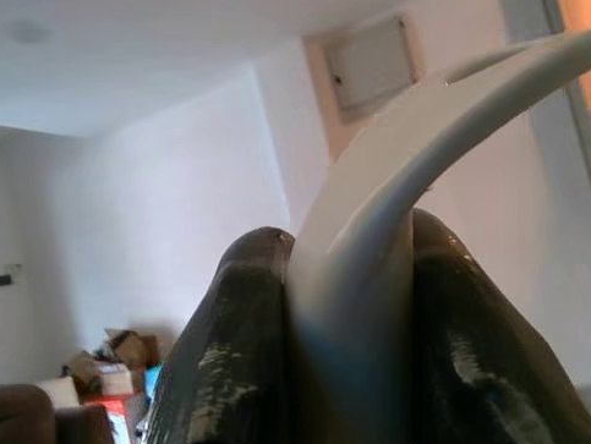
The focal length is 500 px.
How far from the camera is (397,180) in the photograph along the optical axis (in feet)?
0.200

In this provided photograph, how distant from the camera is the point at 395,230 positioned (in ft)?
0.204

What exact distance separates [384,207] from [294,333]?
0.022 m

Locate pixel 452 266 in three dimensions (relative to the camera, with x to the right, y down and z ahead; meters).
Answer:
(0.022, 0.006, 0.068)

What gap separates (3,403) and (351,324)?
97.2 cm

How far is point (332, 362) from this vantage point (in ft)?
0.218

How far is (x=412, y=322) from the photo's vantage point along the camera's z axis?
0.215ft

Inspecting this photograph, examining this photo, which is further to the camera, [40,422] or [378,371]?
[40,422]

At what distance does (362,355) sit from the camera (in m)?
0.065

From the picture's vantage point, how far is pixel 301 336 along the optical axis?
0.224 ft

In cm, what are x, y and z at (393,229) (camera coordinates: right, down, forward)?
(1.2, 0.1, 6.2)

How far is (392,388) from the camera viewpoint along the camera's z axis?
0.067 metres

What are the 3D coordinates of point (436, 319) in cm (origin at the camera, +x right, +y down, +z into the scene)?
(1.8, 1.2, 6.3)

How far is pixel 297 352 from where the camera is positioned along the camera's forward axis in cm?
6.9

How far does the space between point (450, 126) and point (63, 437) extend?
37.80 inches

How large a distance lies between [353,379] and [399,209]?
0.024 meters

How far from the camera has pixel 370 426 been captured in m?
0.069

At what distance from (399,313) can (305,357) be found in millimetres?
14
